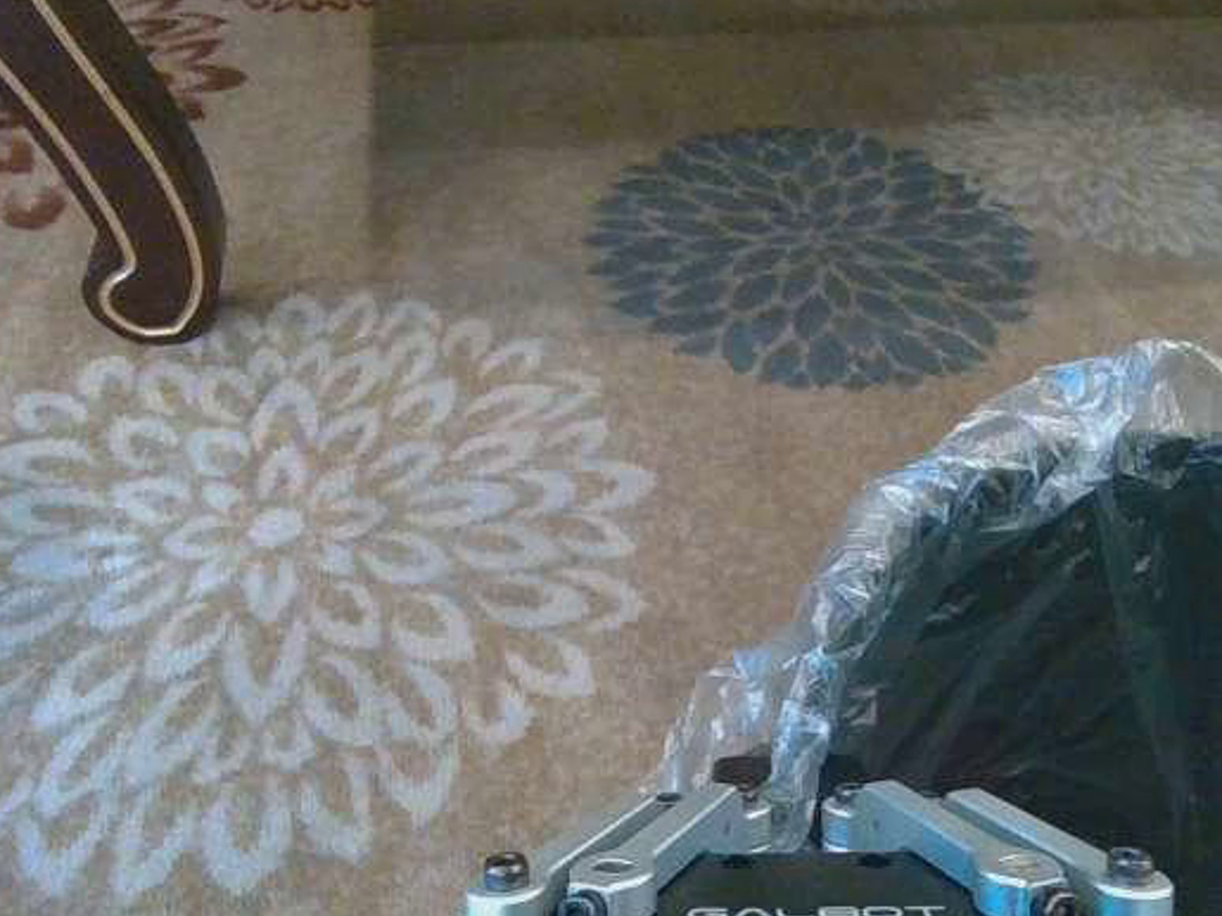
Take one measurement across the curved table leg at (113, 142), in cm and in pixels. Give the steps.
Real size ≈ 7.9 cm
Edges: (58, 169), (181, 111)
Apparent size = √((181 − 58)² + (169 − 111)²) = 136 px
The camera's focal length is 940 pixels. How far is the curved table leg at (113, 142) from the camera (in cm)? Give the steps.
Distance from the camera = focal length × real size ÷ apparent size = 940 × 7.9 ÷ 136 = 54.6 cm
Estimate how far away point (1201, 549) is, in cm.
22.4
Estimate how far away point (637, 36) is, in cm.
99.5
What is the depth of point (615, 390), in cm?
65.8
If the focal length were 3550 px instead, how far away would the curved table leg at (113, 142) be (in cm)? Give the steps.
Distance from the camera = focal length × real size ÷ apparent size = 3550 × 7.9 ÷ 136 = 206.2 cm
